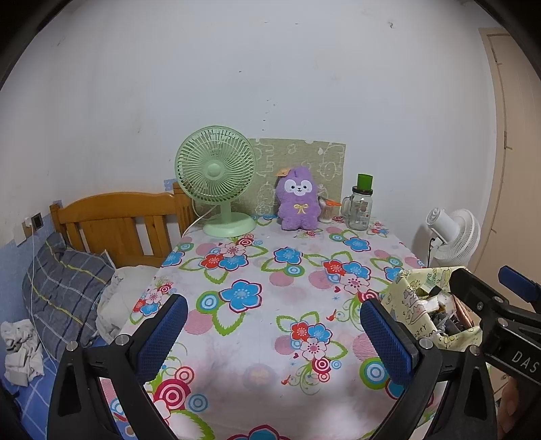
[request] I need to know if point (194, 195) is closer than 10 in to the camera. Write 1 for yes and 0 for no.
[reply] 0
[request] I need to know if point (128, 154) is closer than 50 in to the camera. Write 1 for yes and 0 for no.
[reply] 1
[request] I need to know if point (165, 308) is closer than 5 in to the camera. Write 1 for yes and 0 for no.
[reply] 1
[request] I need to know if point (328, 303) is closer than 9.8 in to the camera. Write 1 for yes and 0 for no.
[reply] 0
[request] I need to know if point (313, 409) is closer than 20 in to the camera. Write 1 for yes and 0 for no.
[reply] 1
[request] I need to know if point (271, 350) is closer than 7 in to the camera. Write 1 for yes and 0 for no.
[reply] 0
